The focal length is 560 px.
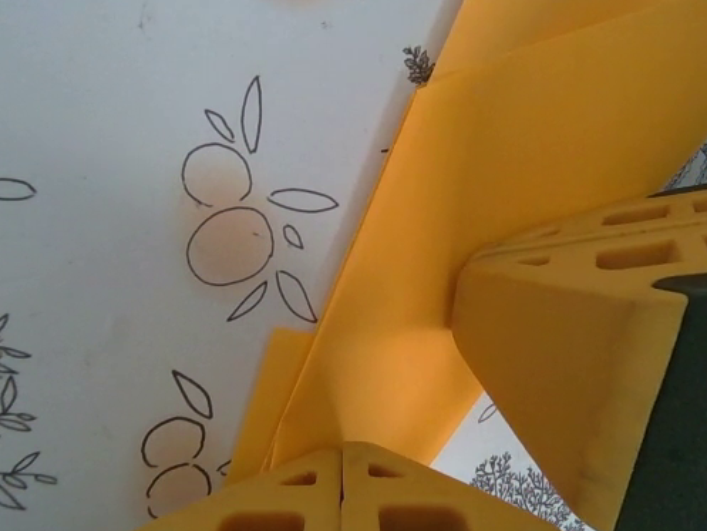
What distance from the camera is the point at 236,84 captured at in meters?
0.074

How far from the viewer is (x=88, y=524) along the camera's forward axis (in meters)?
0.074

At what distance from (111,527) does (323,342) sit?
0.040 metres

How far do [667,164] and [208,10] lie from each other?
8.5 cm

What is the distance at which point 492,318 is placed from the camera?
0.087m

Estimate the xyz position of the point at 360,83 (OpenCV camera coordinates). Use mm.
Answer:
(1, -27, 84)

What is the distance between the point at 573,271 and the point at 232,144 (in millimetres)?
49

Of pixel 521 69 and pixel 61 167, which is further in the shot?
pixel 521 69

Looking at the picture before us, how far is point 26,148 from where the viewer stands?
6.3 cm

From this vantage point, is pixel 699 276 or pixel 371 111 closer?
pixel 699 276

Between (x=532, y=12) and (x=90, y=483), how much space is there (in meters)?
0.101

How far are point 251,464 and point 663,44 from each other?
98 millimetres

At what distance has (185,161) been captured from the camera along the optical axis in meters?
0.073

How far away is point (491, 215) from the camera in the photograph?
0.096 meters

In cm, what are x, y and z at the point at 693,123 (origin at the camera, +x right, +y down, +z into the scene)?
(6.2, -2.6, 10.4)

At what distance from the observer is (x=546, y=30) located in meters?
0.099

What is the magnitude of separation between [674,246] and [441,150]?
1.41 inches

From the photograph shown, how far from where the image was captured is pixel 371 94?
3.36 inches

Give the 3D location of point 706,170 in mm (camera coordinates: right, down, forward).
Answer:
(84, -23, 136)

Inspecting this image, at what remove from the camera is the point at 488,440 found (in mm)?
113
